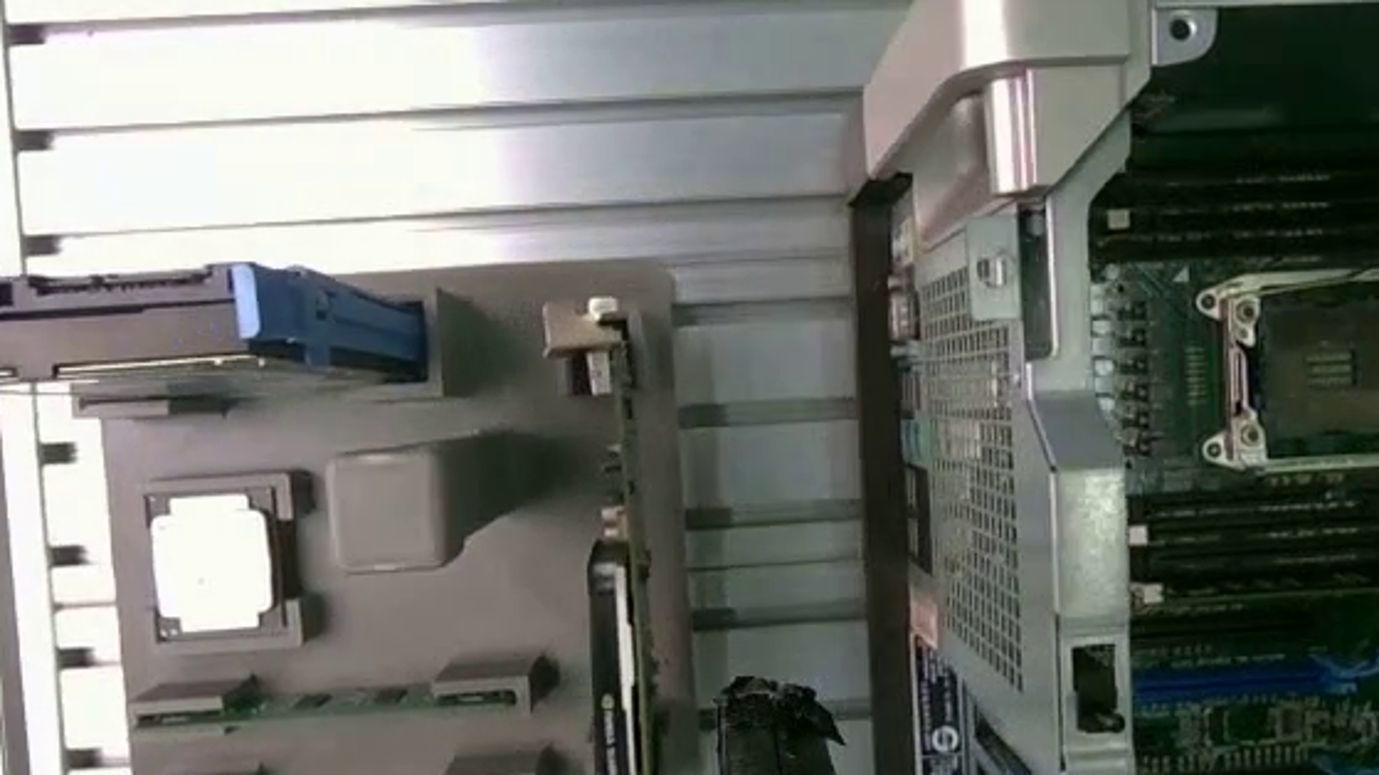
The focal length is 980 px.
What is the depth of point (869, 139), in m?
0.316
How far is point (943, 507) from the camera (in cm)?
30.8
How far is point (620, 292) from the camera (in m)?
0.371
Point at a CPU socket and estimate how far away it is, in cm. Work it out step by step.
Location: (1330, 351)
Edges: (1323, 272), (1330, 470)
Size in the image = sqrt((1330 - 1323)**2 + (470 - 272)**2) = 198 px
True size ~ 7.4 cm
Distance from the camera = focal length * true size / size in the image = 980 * 7.4 / 198 = 36.6 cm
